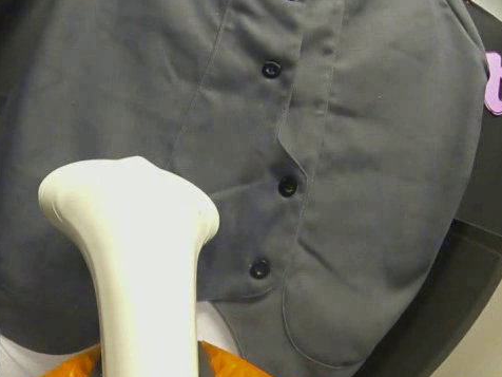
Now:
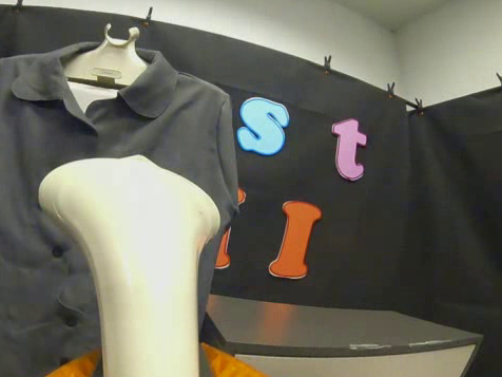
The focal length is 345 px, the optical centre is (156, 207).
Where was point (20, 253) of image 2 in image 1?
[210, 76]
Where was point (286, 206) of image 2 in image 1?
hidden
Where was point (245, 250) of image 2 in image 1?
hidden
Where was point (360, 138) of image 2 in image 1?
out of view
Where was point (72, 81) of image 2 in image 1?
out of view
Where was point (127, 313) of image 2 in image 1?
moved
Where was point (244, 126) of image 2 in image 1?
hidden
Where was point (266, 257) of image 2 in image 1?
hidden
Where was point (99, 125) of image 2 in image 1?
out of view
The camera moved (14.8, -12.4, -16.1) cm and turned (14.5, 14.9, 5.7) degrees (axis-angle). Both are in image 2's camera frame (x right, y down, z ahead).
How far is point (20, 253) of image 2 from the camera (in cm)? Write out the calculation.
Same point in image 1: (210, 76)
Lens distortion: too large to triangulate
Depth: about 44.0 cm
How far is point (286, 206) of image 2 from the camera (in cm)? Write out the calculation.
Same point in image 1: hidden, so can't triangulate
Depth: about 121.7 cm
